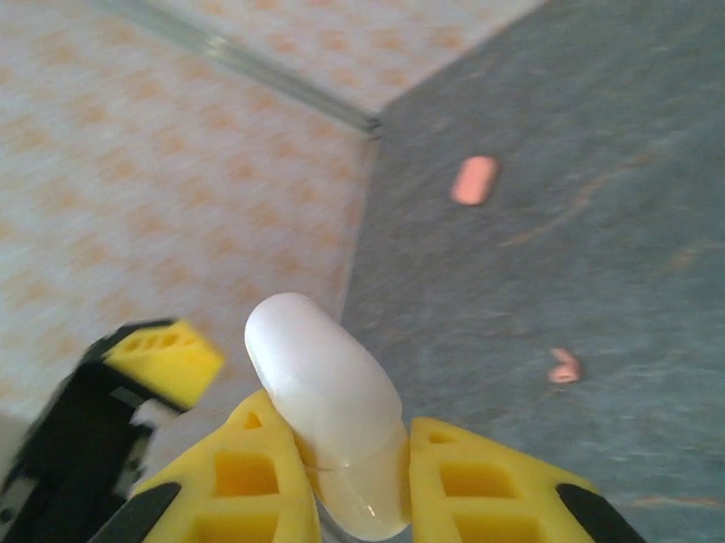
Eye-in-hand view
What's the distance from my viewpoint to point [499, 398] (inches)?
17.4 in, roughly.
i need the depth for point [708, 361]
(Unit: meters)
Close to 0.302 m.
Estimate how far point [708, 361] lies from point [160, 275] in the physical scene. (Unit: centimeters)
I'd say 71.5 cm.
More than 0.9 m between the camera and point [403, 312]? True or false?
false
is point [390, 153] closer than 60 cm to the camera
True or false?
false
